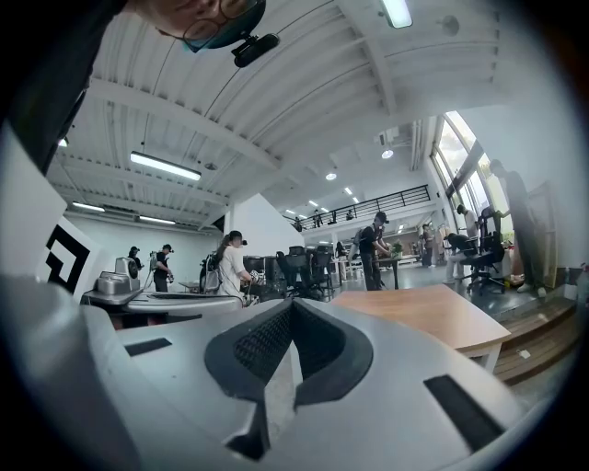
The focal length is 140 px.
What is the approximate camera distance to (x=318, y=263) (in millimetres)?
3182

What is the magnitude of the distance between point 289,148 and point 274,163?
0.355m

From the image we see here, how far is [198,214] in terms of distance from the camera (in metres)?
4.305

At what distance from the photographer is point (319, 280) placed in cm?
295.6

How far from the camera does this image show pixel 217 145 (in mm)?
1820

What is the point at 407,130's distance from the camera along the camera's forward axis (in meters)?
3.786

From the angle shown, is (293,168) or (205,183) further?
(205,183)

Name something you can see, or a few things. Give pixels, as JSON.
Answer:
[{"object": "table", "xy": [433, 316]}]

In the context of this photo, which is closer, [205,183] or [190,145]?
[190,145]

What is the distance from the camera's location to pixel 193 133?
148.7 centimetres

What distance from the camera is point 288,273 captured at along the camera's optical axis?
114.12 inches

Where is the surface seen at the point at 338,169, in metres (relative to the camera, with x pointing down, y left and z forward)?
(-3.524, -2.398, 7.196)

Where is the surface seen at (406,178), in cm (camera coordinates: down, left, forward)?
(-263.6, -543.8, 548.7)

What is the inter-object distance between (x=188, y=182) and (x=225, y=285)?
2.705 meters

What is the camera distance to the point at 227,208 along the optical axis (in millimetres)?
3514

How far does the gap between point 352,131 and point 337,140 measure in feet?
0.795

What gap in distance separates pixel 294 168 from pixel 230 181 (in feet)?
5.019

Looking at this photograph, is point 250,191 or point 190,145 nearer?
point 190,145
